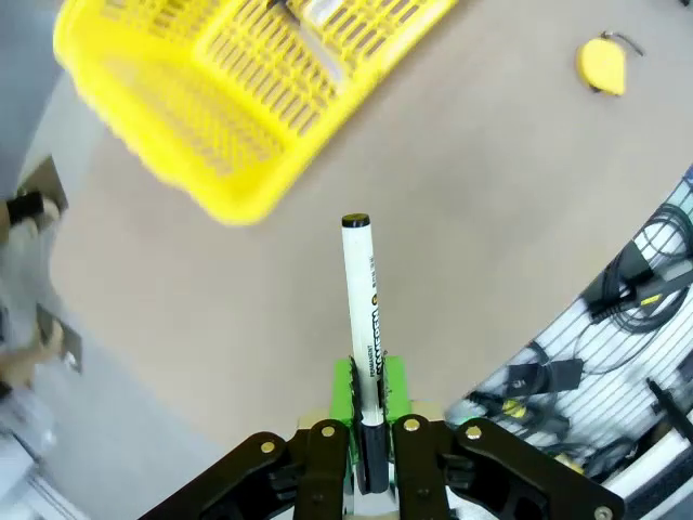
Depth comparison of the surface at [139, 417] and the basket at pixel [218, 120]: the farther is the surface at [139, 417].
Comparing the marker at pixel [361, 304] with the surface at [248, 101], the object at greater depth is the surface at [248, 101].
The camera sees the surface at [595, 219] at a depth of 396 mm.
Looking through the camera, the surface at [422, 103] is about 389 mm away.
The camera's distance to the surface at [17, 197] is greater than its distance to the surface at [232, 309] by 813 mm.
